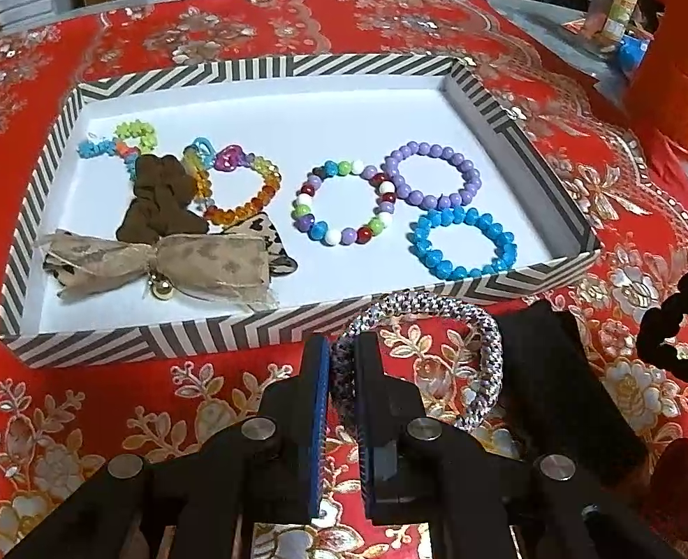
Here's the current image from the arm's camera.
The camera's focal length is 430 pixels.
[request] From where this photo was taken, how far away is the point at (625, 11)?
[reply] The point at (625, 11) sits about 43.2cm away.
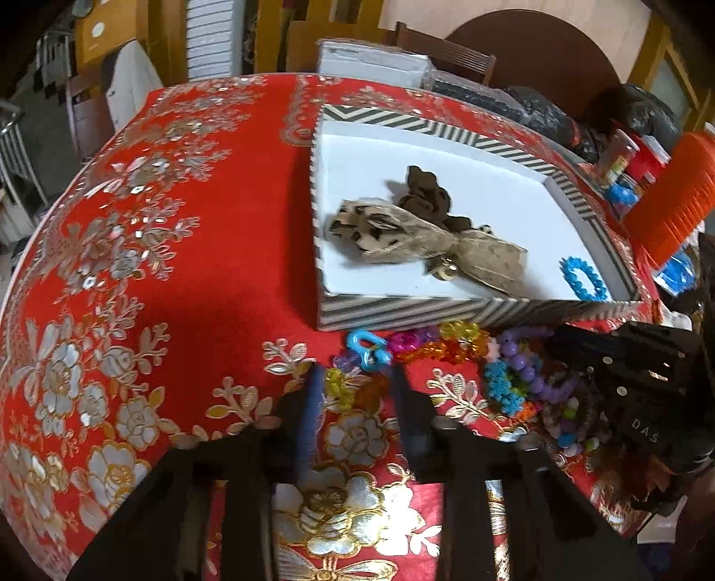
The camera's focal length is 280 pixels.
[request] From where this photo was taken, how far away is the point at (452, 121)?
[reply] The point at (452, 121) sits about 36.9cm away.
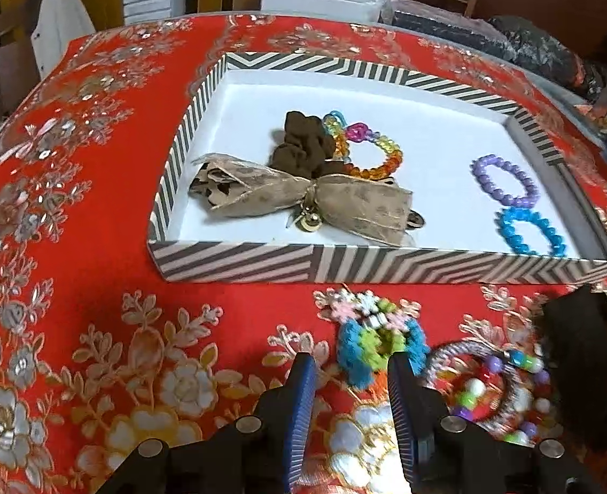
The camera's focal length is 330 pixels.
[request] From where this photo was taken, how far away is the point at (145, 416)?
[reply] The point at (145, 416) sits about 12.8cm away.
